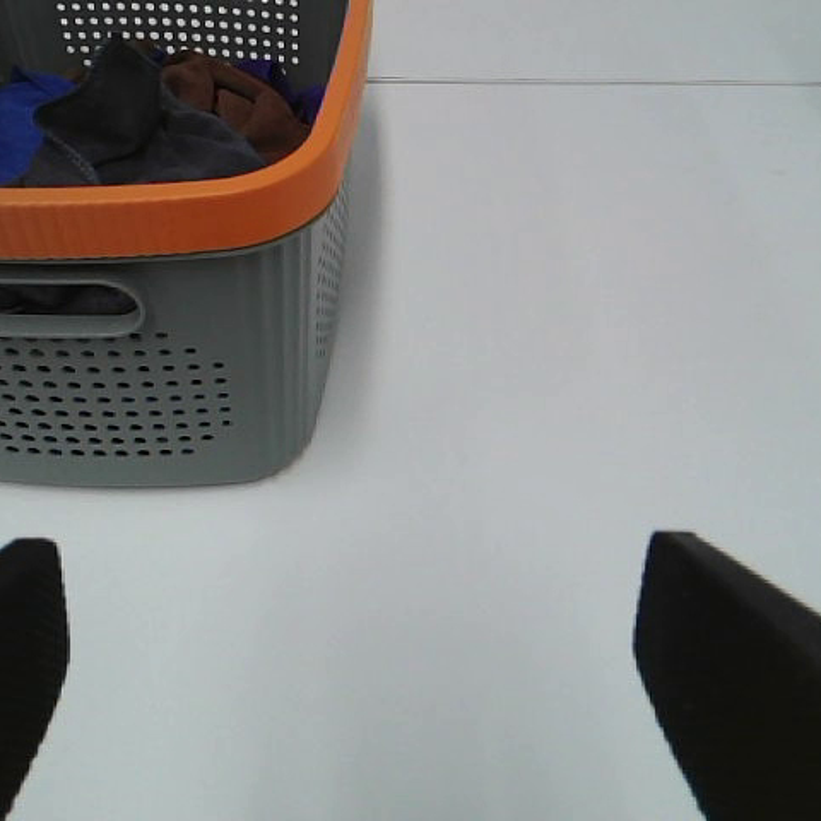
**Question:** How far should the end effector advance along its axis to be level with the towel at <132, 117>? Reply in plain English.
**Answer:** To be level with the towel at <132, 117>, the gripper must still advance 383 mm.

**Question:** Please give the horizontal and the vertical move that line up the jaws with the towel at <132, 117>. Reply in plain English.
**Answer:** Lining up the fingers on the towel at <132, 117> means moving them 114 mm left and 39 mm up.

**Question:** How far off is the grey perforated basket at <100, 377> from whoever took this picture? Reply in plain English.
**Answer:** The camera's distance to the grey perforated basket at <100, 377> comes out to 356 mm.

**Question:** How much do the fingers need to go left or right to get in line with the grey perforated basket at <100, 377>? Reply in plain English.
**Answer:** Centering the tool tip on the grey perforated basket at <100, 377> calls for a sideways translation of 102 mm left.

